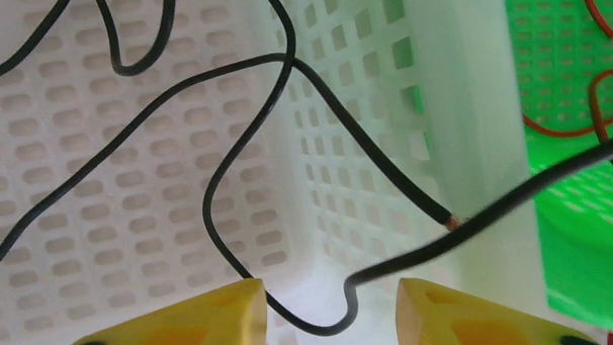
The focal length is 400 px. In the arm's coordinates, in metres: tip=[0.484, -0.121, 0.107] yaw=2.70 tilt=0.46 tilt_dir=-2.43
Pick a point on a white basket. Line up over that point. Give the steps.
White basket: at (307, 209)
Where the gripper would land: (295, 229)
Error right in the picture ≈ 0.004 m
Error up in the picture ≈ 0.008 m
Picture right, in the arm's axes = (cos(yaw), sin(yaw)) = (cos(2.70), sin(2.70)) = (-0.904, 0.427)
Picture up, in the arm's axes = (-sin(yaw), cos(yaw)) = (-0.427, -0.904)
Move = error right * picture right + error up * picture up = 0.004 * (-0.904, 0.427) + 0.008 * (-0.427, -0.904) = (-0.007, -0.006) m
New position = tip + move = (0.484, -0.121) + (-0.007, -0.006) = (0.477, -0.127) m
Distance to move = sqrt((-0.007)^2 + (-0.006)^2) = 0.009 m
Already lined up (within 0.02 m)? 0.009 < 0.02, so yes
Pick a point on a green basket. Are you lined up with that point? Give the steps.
Green basket: at (540, 12)
Where the gripper would land: (295, 229)
Error right in the picture ≈ 0.115 m
Error up in the picture ≈ 0.095 m
Picture right, in the arm's axes = (cos(yaw), sin(yaw)) = (cos(2.70), sin(2.70)) = (-0.904, 0.427)
Picture up, in the arm's axes = (-sin(yaw), cos(yaw)) = (-0.427, -0.904)
Move = error right * picture right + error up * picture up = 0.115 * (-0.904, 0.427) + 0.095 * (-0.427, -0.904) = (-0.145, -0.037) m
New position = tip + move = (0.484, -0.121) + (-0.145, -0.037) = (0.339, -0.158) m
Distance to move = sqrt((-0.145)^2 + (-0.037)^2) = 0.150 m
Lined up (within 0.02 m)? 0.150 >= 0.02, so no
